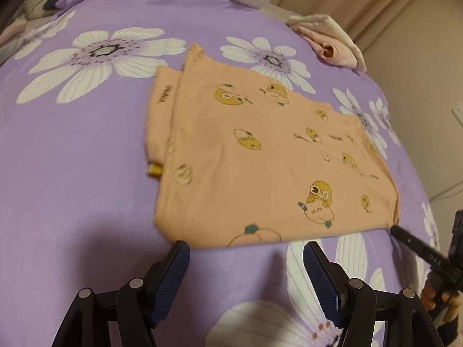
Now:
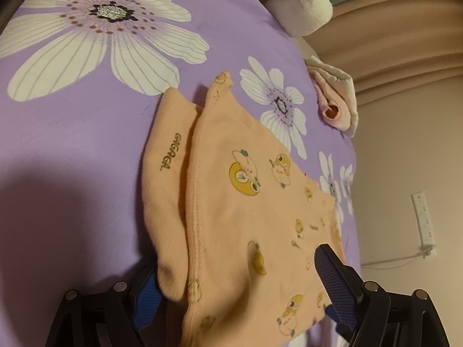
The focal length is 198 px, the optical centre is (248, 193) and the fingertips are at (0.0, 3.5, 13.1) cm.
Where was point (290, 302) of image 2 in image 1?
[311, 187]
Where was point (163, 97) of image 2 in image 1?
[155, 73]
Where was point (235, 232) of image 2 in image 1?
[219, 123]
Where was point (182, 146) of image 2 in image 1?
[173, 90]
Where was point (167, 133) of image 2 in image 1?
[160, 87]
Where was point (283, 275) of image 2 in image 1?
[292, 162]
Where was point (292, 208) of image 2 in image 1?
[298, 119]
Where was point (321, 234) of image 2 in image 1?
[350, 146]
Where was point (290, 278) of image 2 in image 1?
[303, 165]
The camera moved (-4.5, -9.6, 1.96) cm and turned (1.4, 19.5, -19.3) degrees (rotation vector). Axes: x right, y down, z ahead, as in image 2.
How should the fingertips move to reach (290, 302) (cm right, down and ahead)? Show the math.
Match in image 1: (311, 187)
Lens distortion: too large to triangulate
Estimated depth ~ 16.7 cm
Right of the camera ~ 4.0 cm
Down from the camera ~ 10.5 cm
From the fingertips = (right, down, depth) - fingertips = (4.0, 10.5, 16.7) - (0.0, 3.5, 13.1) = (4.0, 7.0, 3.6) cm
Between the fingers? no
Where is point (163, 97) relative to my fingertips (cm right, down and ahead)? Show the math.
Match in image 1: (155, 73)
Lens distortion: too large to triangulate
Estimated depth ~ 12.0 cm
Right of the camera ~ -6.1 cm
Down from the camera ~ -6.9 cm
From the fingertips = (right, down, depth) - fingertips = (-6.1, -6.9, 12.0) - (0.0, 3.5, 13.1) = (-6.1, -10.4, -1.1) cm
Between the fingers? no
